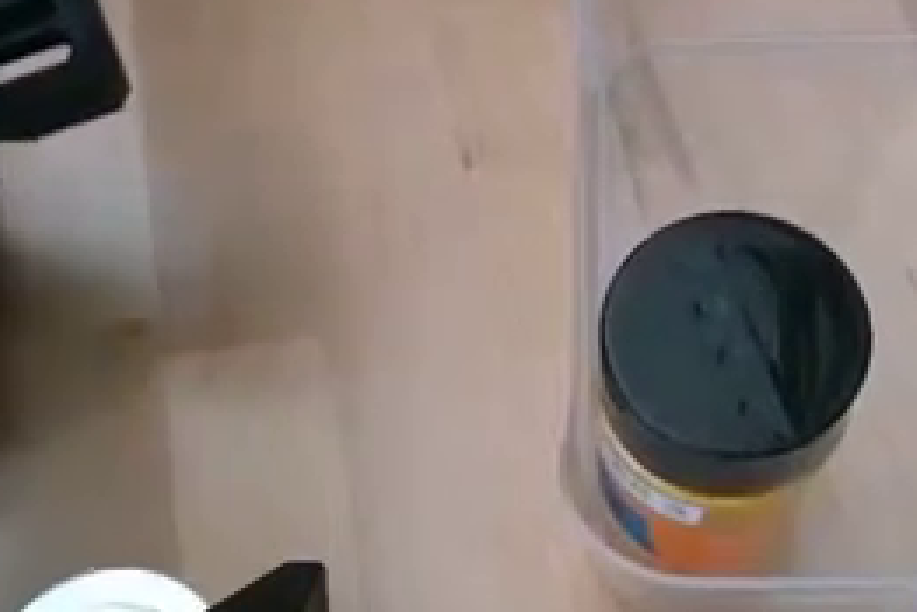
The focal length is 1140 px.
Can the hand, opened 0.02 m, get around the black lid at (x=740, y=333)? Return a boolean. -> false
